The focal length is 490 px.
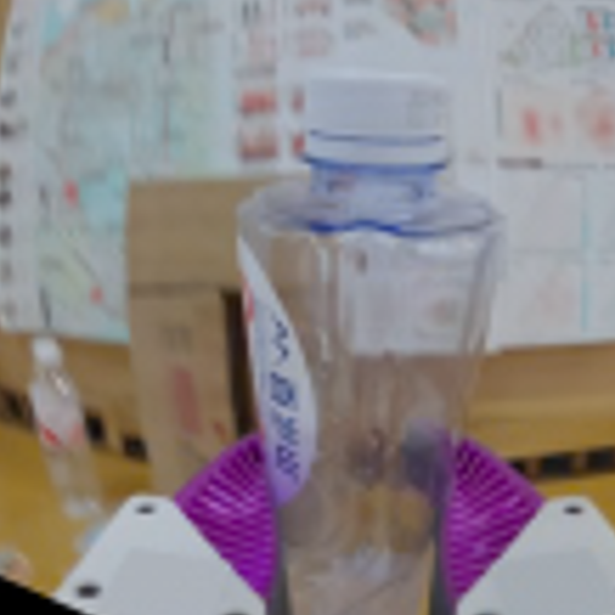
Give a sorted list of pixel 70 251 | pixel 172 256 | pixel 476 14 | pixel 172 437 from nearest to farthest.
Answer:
pixel 172 256 < pixel 172 437 < pixel 476 14 < pixel 70 251

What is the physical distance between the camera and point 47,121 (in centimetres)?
71.2

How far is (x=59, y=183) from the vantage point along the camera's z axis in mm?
725

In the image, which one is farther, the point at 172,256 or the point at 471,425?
the point at 471,425

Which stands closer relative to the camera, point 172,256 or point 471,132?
point 172,256

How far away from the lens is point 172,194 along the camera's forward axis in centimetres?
46.1

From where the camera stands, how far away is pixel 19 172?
0.739m

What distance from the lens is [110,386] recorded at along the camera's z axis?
0.777m

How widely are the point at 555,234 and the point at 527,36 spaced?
0.269m

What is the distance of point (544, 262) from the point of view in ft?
1.909

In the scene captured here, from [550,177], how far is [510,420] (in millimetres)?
332

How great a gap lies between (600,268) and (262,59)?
0.543 m

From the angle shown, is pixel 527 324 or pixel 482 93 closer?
pixel 482 93

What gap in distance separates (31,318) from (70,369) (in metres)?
0.114

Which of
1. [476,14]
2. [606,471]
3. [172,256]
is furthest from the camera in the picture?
[606,471]

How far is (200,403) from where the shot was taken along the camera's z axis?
486 millimetres

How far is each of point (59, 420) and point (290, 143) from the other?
459 mm

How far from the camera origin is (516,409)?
63.4 centimetres

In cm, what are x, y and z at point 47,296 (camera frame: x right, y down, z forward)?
(-44.7, -0.5, 76.5)

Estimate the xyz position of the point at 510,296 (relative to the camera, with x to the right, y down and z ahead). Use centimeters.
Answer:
(26.0, -1.0, 59.8)

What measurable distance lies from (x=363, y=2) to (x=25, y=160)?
61.9cm

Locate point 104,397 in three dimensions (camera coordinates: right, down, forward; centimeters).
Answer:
(-34.2, 16.0, 77.3)

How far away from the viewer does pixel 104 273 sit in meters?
0.730
